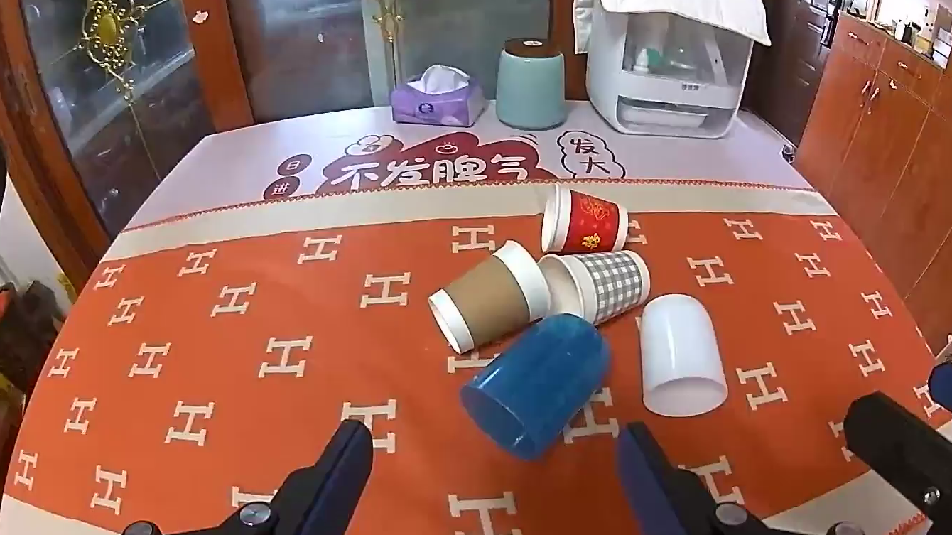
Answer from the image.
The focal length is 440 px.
the blue plastic cup at (525, 398) length estimate ... 11 cm.
the brown paper cup at (501, 295) vs the purple tissue box at (450, 109) nearer ... The brown paper cup.
the blue plastic cup at (525, 398) grasp width ... 7 cm.
deeper object, the blue plastic cup at (525, 398) vs the red cup at (580, 221) ... The red cup.
